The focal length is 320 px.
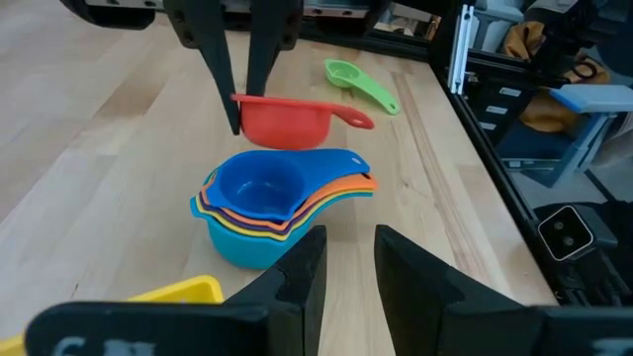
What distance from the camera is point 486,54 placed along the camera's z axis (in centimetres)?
65.5

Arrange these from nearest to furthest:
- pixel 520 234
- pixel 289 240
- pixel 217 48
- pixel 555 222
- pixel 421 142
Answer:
pixel 217 48
pixel 289 240
pixel 555 222
pixel 520 234
pixel 421 142

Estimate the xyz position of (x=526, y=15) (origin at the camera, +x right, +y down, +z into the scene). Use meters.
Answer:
(0.779, -0.625, 1.189)

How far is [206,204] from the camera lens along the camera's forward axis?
21.2cm

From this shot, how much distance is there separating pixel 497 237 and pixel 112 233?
0.357m

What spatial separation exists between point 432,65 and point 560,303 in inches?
18.58

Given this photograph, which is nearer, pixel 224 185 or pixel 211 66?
pixel 211 66

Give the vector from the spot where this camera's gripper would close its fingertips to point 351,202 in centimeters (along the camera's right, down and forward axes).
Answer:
(2.3, 0.2, 21.7)

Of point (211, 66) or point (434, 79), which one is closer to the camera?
point (211, 66)

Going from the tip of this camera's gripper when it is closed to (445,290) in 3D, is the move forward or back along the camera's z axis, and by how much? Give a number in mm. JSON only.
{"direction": "back", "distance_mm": 46}

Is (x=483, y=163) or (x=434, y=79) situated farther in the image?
(x=434, y=79)

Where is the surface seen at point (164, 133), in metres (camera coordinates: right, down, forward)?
(-0.167, -0.052, 0.344)

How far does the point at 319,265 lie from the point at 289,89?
41.3cm

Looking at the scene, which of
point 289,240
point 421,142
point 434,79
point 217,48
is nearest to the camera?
point 217,48

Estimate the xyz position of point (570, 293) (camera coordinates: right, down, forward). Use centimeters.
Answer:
(23.2, 10.3, 29.3)

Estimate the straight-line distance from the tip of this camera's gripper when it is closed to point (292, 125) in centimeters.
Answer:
9.0

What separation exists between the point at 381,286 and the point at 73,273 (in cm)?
23.5

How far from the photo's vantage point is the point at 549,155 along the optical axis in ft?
3.470

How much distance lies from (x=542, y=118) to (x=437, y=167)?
0.877m

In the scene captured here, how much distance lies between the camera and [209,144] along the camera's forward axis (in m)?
0.346

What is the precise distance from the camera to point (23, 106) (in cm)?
33.3

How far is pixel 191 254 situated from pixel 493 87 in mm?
655

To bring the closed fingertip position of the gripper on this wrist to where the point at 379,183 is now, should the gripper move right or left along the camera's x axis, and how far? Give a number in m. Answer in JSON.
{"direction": "right", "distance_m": 0.056}

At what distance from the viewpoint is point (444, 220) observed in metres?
0.334

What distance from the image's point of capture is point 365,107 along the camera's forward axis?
46.4 cm

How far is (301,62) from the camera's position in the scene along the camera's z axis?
0.524 m

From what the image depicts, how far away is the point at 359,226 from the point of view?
30.5 cm
